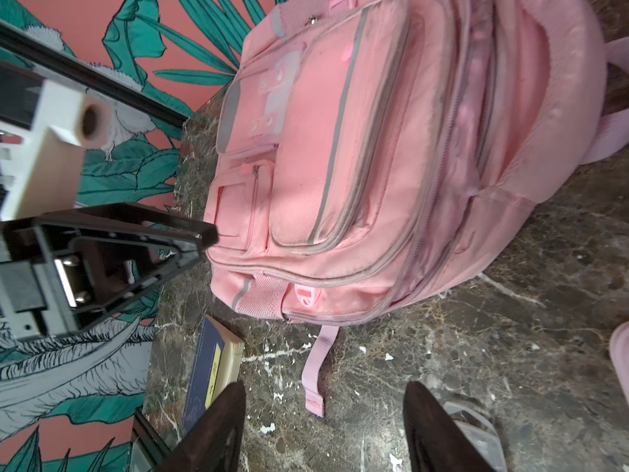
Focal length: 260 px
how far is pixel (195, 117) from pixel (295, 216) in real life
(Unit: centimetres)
roughly 57.8 centimetres

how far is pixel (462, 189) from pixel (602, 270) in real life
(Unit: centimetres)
roughly 9.8 centimetres

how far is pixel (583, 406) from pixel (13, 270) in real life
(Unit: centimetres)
roughly 33.4 centimetres

